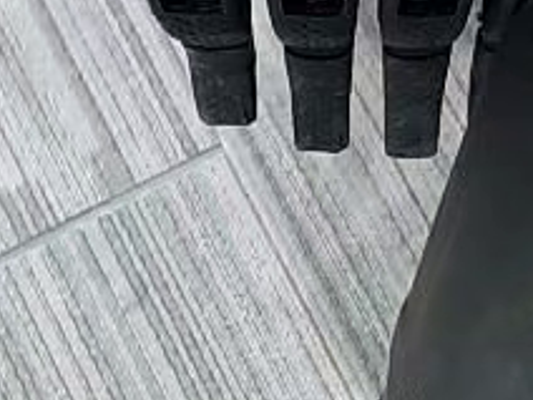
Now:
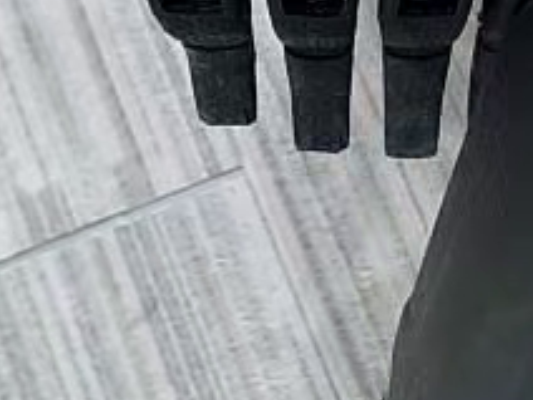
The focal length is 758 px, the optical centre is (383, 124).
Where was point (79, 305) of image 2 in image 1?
[70, 298]
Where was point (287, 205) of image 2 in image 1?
[269, 180]
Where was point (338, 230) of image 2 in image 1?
[322, 200]
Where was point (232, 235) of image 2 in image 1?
[216, 214]
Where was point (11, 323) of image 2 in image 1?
[4, 321]
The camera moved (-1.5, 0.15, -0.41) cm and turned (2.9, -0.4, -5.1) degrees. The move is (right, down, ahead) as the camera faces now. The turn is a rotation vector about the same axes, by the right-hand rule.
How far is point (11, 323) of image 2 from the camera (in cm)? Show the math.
Match in image 1: (4, 321)
Lens distortion: small
With the camera's turn undone = (4, 321) rotated by (-2.9, 0.4, 5.1) degrees = (-12, 327)
Parallax in x = -12 - 11 = -23 px
Pixels from centre = -12 - 383 = -395 px
Depth = (focal length × move right - pixels from centre × move ahead) / parallax = (758 × (-1.5) - (-395) × (-0.41)) / (-23) = (-1137 - 161.95) / (-23) = -1298.95 / (-23) = 56.5 cm
